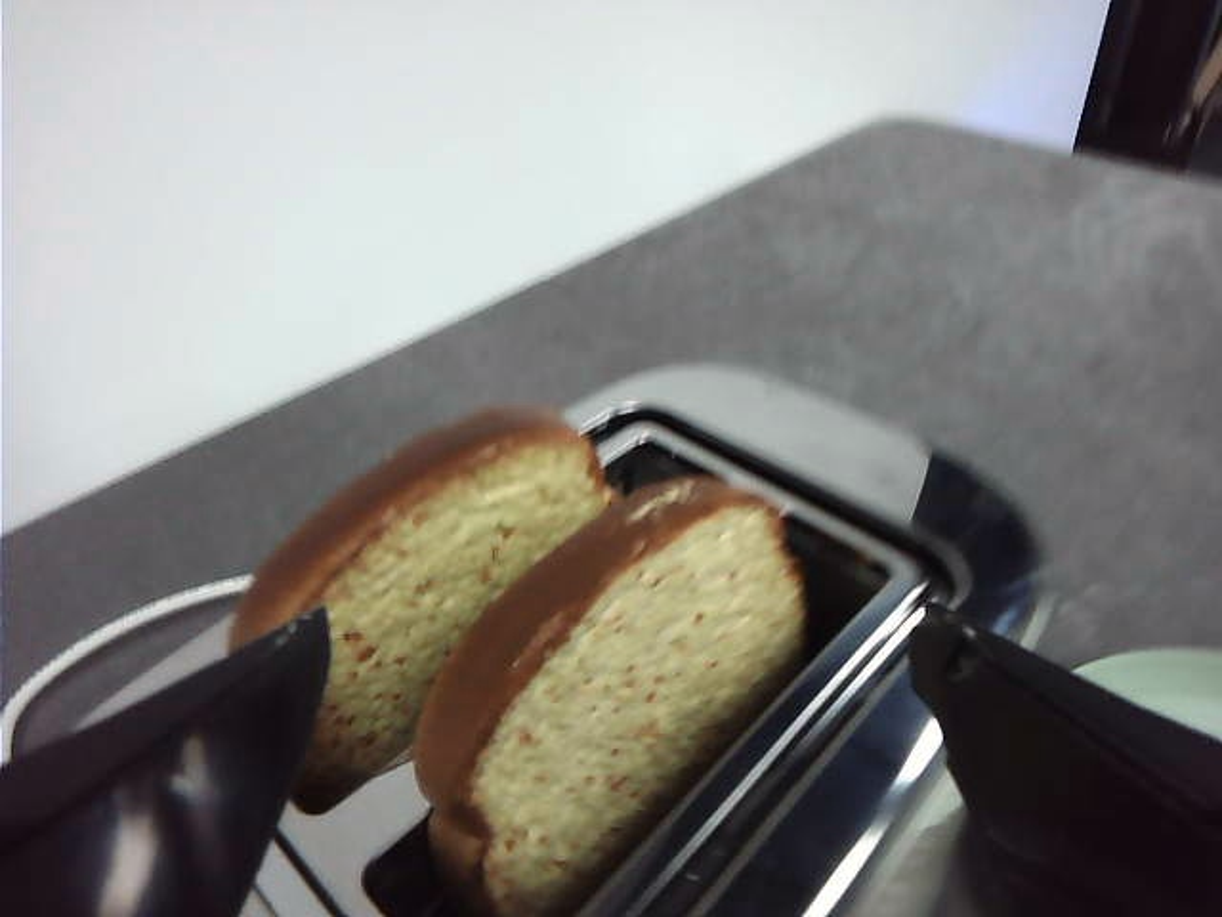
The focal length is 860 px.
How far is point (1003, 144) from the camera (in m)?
0.927
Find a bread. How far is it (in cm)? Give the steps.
Pixel: (617, 667)
Edge pixels: (437, 861), (766, 507)
Size in pixels = √((766 - 437)² + (861 - 507)²) = 483 px
True size ≈ 10.5 cm
Distance = focal length · true size / size in pixels = 860 · 10.5 / 483 = 18.7 cm
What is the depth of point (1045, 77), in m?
1.277
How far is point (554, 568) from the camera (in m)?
0.186
